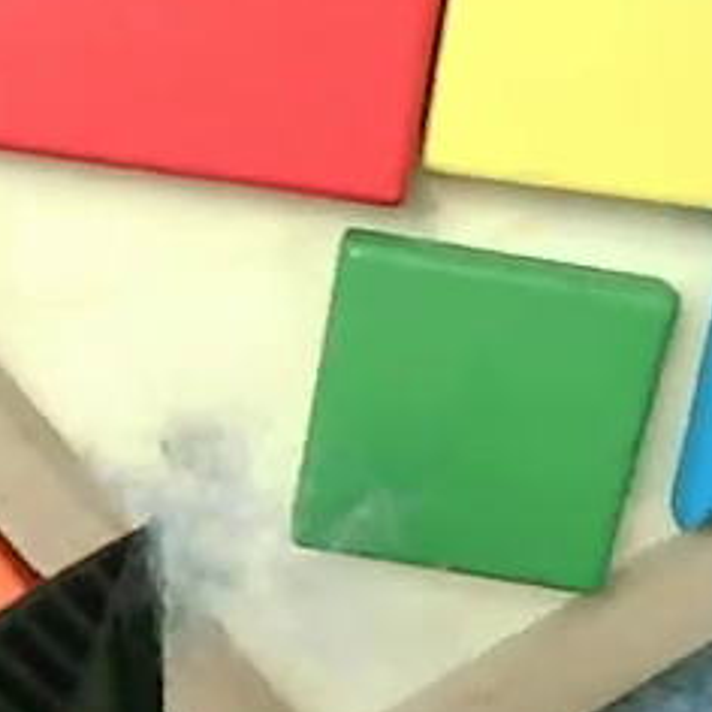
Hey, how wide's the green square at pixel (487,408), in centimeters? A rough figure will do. 4
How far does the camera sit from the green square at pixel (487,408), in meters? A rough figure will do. 0.15
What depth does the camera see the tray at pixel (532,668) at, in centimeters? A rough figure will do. 16
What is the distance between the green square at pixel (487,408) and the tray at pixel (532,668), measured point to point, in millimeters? 33
